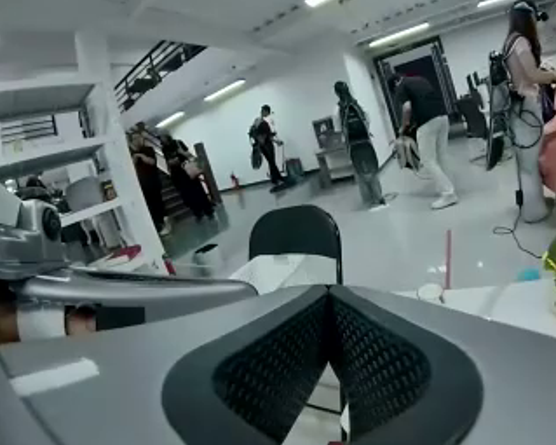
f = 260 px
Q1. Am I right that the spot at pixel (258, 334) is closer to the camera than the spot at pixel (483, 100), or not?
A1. Yes.

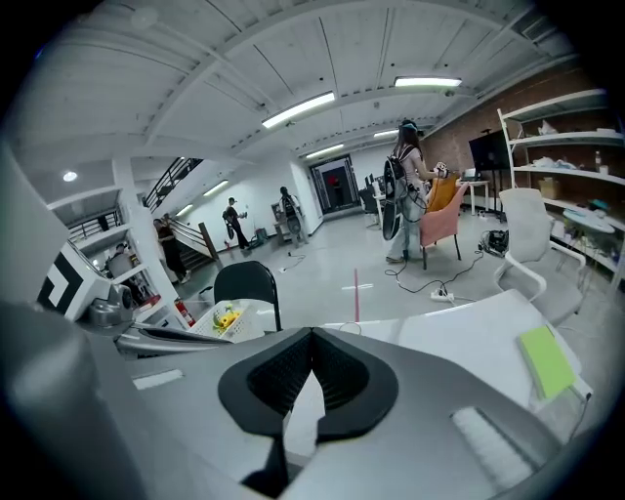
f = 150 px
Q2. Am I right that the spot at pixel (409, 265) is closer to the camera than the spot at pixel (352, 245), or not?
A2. Yes.

